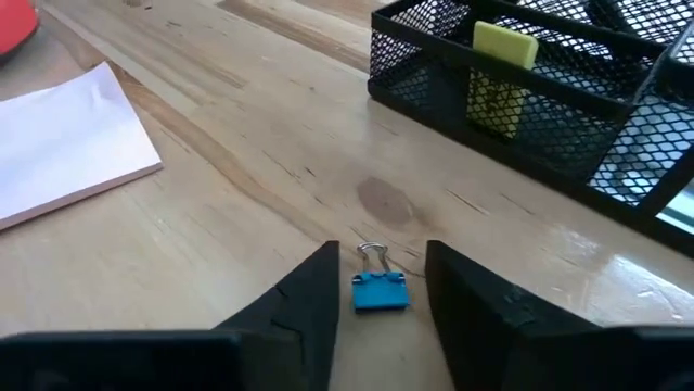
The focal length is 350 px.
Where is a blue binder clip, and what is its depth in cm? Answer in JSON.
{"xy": [378, 290], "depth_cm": 9.7}
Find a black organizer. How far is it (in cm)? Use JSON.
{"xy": [521, 98], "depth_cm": 12.6}
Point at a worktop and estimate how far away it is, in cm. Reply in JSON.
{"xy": [249, 173], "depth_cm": 12.9}
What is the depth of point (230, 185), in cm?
12.5
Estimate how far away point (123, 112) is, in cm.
14.5
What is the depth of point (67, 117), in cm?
14.1
